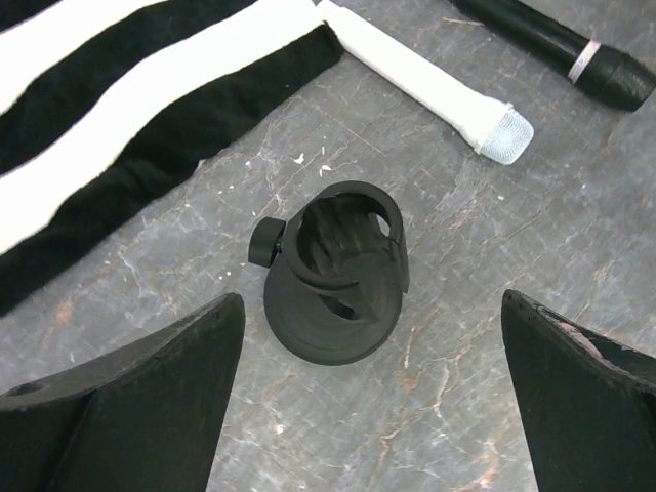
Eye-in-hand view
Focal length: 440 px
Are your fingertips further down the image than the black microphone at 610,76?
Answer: yes
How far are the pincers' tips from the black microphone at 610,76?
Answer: 366 millimetres
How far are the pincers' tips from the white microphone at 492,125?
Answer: 266 millimetres
